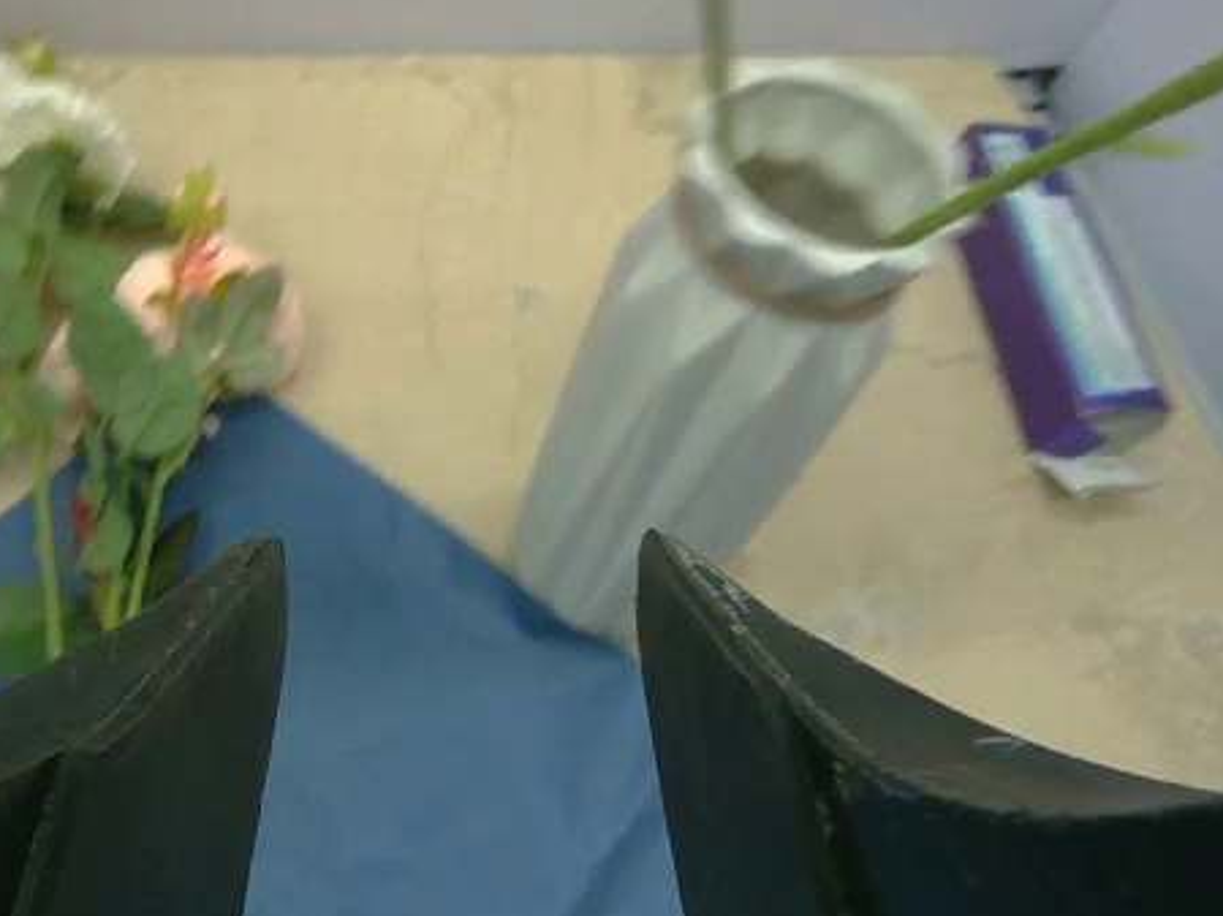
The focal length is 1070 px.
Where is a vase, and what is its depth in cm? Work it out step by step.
Location: (737, 330)
Edges: (606, 281), (838, 417)
Apparent size = √((838 − 606)² + (417 − 281)²) = 269 px
True size ≈ 7.4 cm
Distance from the camera = focal length × true size ÷ apparent size = 1070 × 7.4 ÷ 269 = 29.4 cm
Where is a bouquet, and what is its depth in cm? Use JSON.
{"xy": [110, 305], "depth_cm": 40.8}
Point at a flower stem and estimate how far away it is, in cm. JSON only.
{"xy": [1072, 148], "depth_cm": 19.9}
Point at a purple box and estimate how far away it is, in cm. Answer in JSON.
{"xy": [1077, 365], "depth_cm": 49.4}
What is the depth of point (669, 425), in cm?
30.2
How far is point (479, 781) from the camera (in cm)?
40.1
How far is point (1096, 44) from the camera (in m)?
0.668
